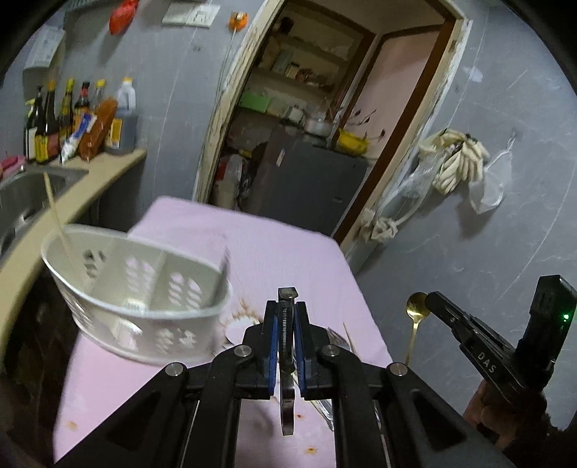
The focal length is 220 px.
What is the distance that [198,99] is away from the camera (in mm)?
541

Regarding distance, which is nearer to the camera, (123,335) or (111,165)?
(123,335)

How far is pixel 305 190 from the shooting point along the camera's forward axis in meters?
1.234

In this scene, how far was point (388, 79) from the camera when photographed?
3.564ft

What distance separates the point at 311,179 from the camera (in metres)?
1.191

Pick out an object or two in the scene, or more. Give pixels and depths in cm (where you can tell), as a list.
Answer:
- fork [335, 338]
- wooden chopstick [58, 220]
- pink table [271, 245]: 46.3 cm
- gold spoon [417, 313]: 19.8 cm
- sink [25, 194]
- black peeler [287, 335]

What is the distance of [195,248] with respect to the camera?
359mm

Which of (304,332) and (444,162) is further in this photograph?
(444,162)

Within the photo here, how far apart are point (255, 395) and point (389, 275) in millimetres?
990

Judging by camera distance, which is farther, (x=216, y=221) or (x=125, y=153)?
(x=125, y=153)

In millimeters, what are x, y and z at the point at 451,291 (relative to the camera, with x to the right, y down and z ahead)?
(585, 143, 612)

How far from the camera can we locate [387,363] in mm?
332

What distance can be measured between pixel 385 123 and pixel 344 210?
644mm

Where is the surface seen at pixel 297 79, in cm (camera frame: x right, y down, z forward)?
(11.1, -149.4, 150.8)

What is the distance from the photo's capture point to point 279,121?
171.2 centimetres

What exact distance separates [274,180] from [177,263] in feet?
3.600

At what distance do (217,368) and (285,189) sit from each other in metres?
1.213

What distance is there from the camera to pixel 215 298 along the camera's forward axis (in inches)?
7.66
